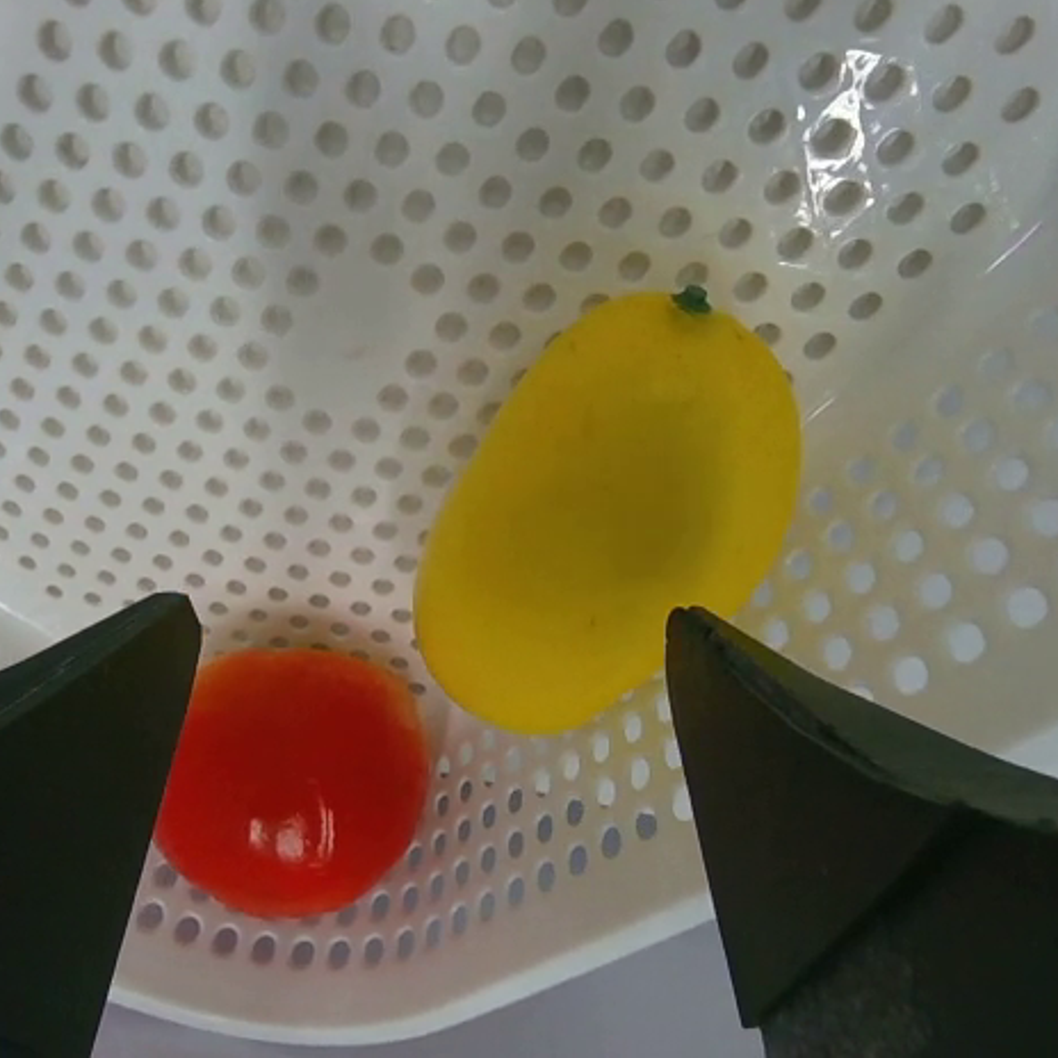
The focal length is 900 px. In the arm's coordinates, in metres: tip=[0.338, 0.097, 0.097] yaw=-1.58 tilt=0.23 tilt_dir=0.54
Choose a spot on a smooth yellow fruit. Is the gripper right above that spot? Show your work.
Smooth yellow fruit: pixel (628, 489)
Going straight down, the gripper lands at: (469, 439)
Gap right in the image ≈ 0.032 m
Gap up in the image ≈ 0.007 m, ignoring height (the point only appears below the landing spot because of the viewpoint)
Image right, in the arm's axes = (cos(yaw), sin(yaw)) = (cos(-1.58), sin(-1.58)) = (-0.009, -1.000)
Image up, in the arm's axes = (-sin(yaw), cos(yaw)) = (1.000, -0.009)
Move = gap right × image right + gap up × image up = 0.032 × (-0.009, -1.000) + 0.007 × (1.000, -0.009) = (0.007, -0.032) m
New position = tip + move = (0.338, 0.097) + (0.007, -0.032) = (0.345, 0.065) m
Distance to move = √(0.007² + (-0.032)²) = 0.033 m
Lined up (within 0.02 m)? 0.033 ≥ 0.02, so no
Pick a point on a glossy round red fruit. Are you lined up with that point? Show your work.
Glossy round red fruit: pixel (297, 778)
Going straight down, the gripper lands at: (469, 439)
Gap right in the image ≈ -0.041 m
Gap up in the image ≈ -0.089 m
Image right, in the arm's axes = (cos(yaw), sin(yaw)) = (cos(-1.58), sin(-1.58)) = (-0.009, -1.000)
Image up, in the arm's axes = (-sin(yaw), cos(yaw)) = (1.000, -0.009)
Move = gap right × image right + gap up × image up = -0.041 × (-0.009, -1.000) + (-0.089) × (1.000, -0.009) = (-0.089, 0.042) m
New position = tip + move = (0.338, 0.097) + (-0.089, 0.042) = (0.249, 0.139) m
Distance to move = √((-0.089)² + 0.042²) = 0.098 m
Lined up (within 0.02 m)? 0.098 ≥ 0.02, so no
